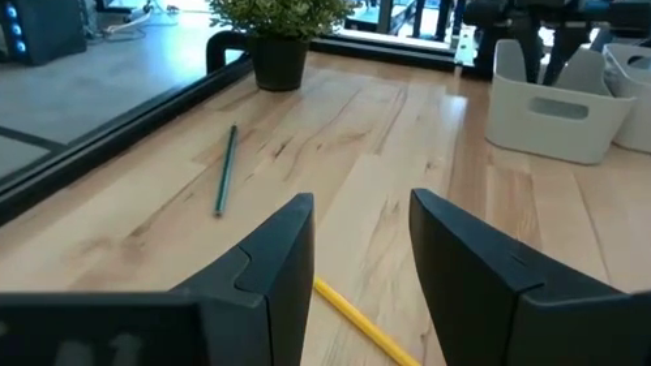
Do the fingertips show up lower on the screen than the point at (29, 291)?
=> no
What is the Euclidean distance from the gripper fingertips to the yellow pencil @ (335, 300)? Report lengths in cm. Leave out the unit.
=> 19.3
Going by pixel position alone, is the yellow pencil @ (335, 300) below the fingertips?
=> yes
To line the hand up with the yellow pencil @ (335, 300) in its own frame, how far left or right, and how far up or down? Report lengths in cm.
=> 0.1 left; 14.3 down
